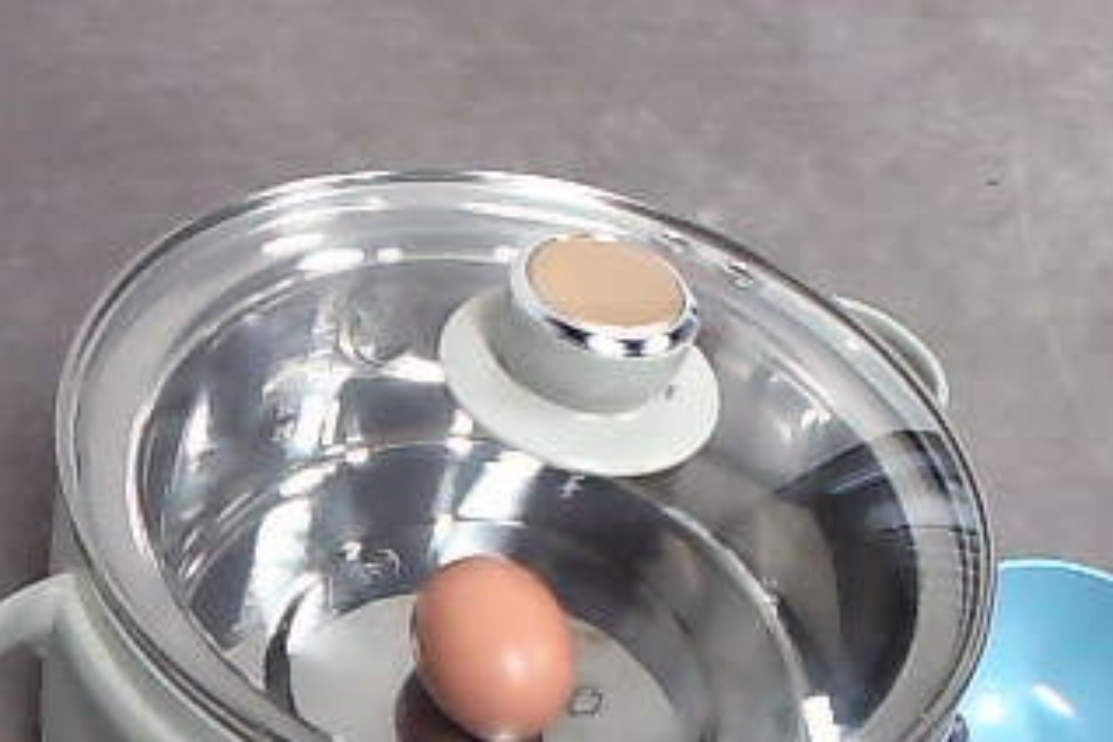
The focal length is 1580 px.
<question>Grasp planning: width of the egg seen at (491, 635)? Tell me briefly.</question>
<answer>4.3cm or so.</answer>
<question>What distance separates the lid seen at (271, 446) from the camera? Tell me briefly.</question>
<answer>44.8cm.</answer>
